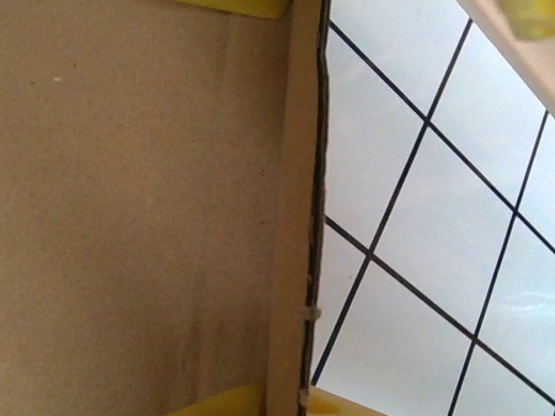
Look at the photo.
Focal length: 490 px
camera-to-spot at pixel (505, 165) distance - 0.349m
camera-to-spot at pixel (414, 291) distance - 0.287m
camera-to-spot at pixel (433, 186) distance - 0.308m
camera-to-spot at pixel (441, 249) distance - 0.303m
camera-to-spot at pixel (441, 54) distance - 0.329m
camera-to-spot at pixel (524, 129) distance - 0.368m
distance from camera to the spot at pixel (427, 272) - 0.294m
